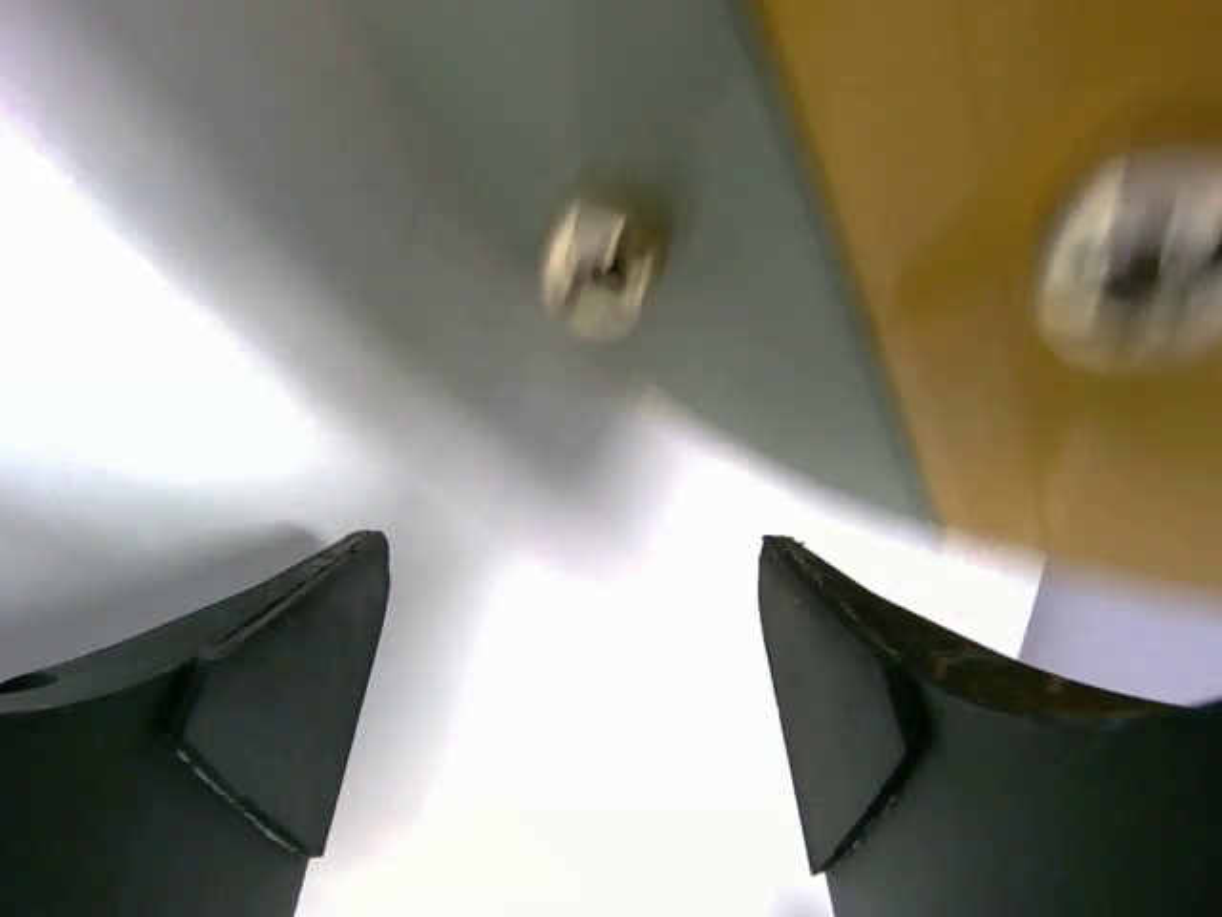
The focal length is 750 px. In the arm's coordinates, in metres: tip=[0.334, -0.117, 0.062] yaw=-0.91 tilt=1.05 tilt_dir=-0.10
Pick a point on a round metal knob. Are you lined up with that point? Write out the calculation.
Round metal knob: pixel (604, 249)
Spot straight below the gripper: (416, 507)
Gap right in the picture ≈ -0.002 m
Gap up in the picture ≈ 0.057 m
Picture right, in the arm's axes = (cos(yaw), sin(yaw)) = (cos(-0.91), sin(-0.91)) = (0.614, -0.790)
Picture up, in the arm's axes = (-sin(yaw), cos(yaw)) = (0.790, 0.614)
Move = gap right * picture right + gap up * picture up = -0.002 * (0.614, -0.790) + 0.057 * (0.790, 0.614) = (0.044, 0.037) m
Goal = tip + move = (0.334, -0.117) + (0.044, 0.037) = (0.378, -0.080) m
Distance to move = sqrt(0.044^2 + 0.037^2) = 0.057 m
Lined up (within 0.02 m)? 0.057 >= 0.02, so no
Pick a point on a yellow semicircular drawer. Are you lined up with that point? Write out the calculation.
Yellow semicircular drawer: pixel (951, 115)
Spot straight below the gripper: (416, 507)
Gap right in the picture ≈ -0.009 m, ignoring height (the point only appears right of the landing spot because of the viewpoint)
Gap up in the picture ≈ 0.069 m
Picture right, in the arm's axes = (cos(yaw), sin(yaw)) = (cos(-0.91), sin(-0.91)) = (0.614, -0.790)
Picture up, in the arm's axes = (-sin(yaw), cos(yaw)) = (0.790, 0.614)
Move = gap right * picture right + gap up * picture up = -0.009 * (0.614, -0.790) + 0.069 * (0.790, 0.614) = (0.049, 0.049) m
Goal = tip + move = (0.334, -0.117) + (0.049, 0.049) = (0.383, -0.068) m
Distance to move = sqrt(0.049^2 + 0.049^2) = 0.069 m
Lined up (within 0.02 m)? 0.069 >= 0.02, so no
